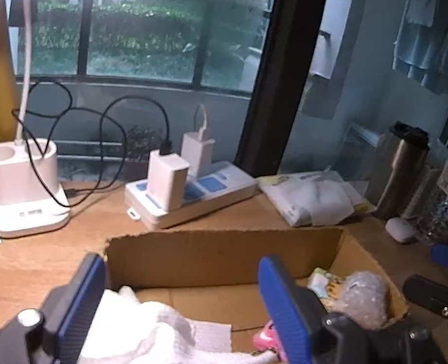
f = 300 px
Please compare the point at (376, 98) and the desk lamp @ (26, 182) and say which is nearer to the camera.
The desk lamp @ (26, 182) is nearer.

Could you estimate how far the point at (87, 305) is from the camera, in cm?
Depth: 8.7 cm.

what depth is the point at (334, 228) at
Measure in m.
The depth is 0.314 m.

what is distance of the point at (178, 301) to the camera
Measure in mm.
261 mm.

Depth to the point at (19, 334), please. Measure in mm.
Roughly 57 mm from the viewpoint.

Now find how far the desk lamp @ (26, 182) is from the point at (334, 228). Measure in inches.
roughly 13.7 in

